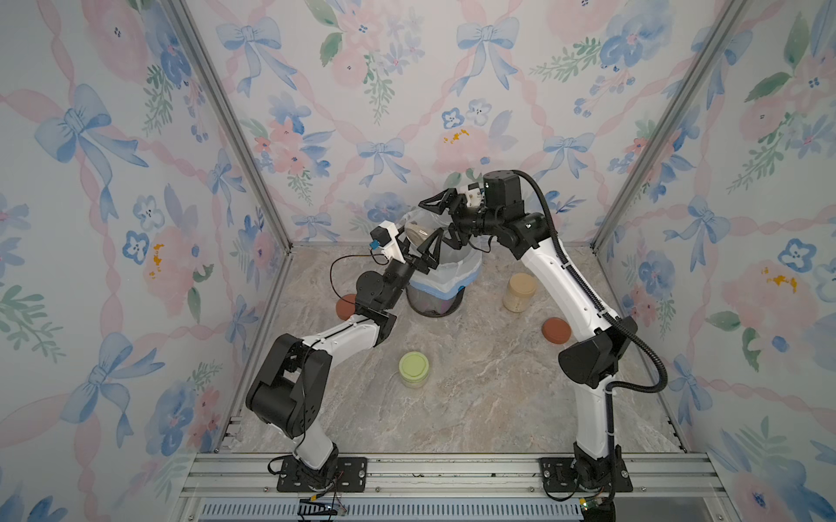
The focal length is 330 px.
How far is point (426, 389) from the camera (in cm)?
88.8
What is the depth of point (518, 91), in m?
0.86
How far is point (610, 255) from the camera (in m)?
1.20
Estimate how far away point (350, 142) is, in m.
0.96
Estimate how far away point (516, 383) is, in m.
0.90
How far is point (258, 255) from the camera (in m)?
1.09
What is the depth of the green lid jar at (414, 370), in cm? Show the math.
Opposite edges: (414, 350), (414, 389)
True span: about 10.1 cm
Apparent span = 389 - 350 = 39 px
Distance = focal length * true span / apparent span = 330 * 10.1 / 39 = 85.5 cm
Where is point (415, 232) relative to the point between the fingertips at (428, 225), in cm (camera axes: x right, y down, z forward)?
-2.8, 2.0, -3.4
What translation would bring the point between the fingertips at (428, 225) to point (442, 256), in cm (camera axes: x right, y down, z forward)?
3.0, 7.1, -2.6
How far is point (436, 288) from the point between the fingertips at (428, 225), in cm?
18.1
